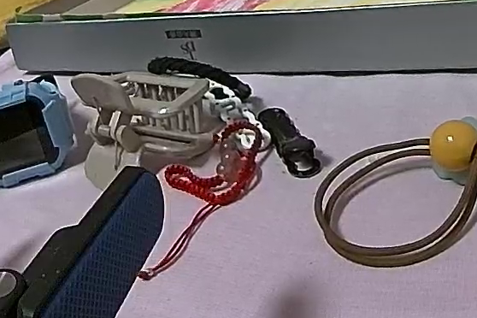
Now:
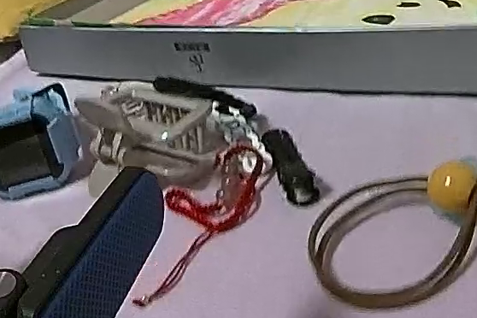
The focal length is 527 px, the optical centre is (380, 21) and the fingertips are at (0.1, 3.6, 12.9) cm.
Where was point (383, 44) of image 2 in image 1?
[374, 23]
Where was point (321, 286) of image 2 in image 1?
[330, 247]
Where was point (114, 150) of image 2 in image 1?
[112, 128]
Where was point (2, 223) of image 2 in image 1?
out of view
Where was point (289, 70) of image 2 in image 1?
[281, 54]
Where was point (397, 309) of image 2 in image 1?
[405, 265]
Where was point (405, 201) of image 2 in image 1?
[407, 166]
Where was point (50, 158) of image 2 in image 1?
[46, 143]
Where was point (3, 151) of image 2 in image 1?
out of view
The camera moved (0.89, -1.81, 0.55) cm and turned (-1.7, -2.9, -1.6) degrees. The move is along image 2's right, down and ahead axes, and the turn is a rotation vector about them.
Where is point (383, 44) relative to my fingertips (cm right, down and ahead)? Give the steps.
In image 1: (374, 23)
Lens distortion: small
With the camera's turn undone = (374, 23) rotated by (1.7, 2.9, 1.6) degrees = (401, 8)
Shift in y = 8 - 44 = -36 px
Pixels from centre = 8 - 21 = -13 px
Depth = (focal length * move down - pixels from centre * move ahead) / shift = (527 * (-1.81) - (-13) * 0.55) / (-36) = (-953.87 - (-7.15)) / (-36) = -946.72 / (-36) = 26.3 cm
Right of the camera = (x - centre x) * depth / focal length = (383 - 380) * 26.3 / 527 = 0.1 cm
Down from the camera = (y - centre y) * depth / focal length = (44 - 21) * 26.3 / 527 = 1.1 cm
From the fingertips = (right, down, depth) - fingertips = (0.1, 1.1, 26.3) - (0.1, 3.6, 12.9) = (0.0, -2.5, 13.4) cm
Is that point where the fingertips would close? no
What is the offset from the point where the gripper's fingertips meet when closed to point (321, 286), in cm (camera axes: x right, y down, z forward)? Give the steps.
In image 1: (330, 247)
Lens distortion: too large to triangulate
Estimated depth ≈ 15.4 cm
Right of the camera ≈ -1.9 cm
Down from the camera ≈ 8.6 cm
From the fingertips = (right, down, depth) - fingertips = (-1.9, 8.6, 15.4) - (0.1, 3.6, 12.9) = (-2.0, 5.0, 2.5) cm
Is that point where the fingertips would close? no
